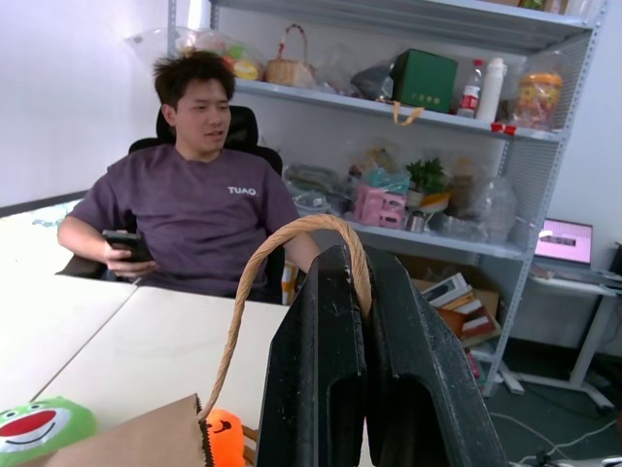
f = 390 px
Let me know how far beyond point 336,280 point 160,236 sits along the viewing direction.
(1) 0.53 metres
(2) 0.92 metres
2

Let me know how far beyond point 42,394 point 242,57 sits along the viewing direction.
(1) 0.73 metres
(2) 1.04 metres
2

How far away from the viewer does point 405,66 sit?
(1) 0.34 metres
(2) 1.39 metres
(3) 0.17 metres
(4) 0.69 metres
2

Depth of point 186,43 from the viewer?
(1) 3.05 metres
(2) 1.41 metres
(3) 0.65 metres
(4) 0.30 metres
2

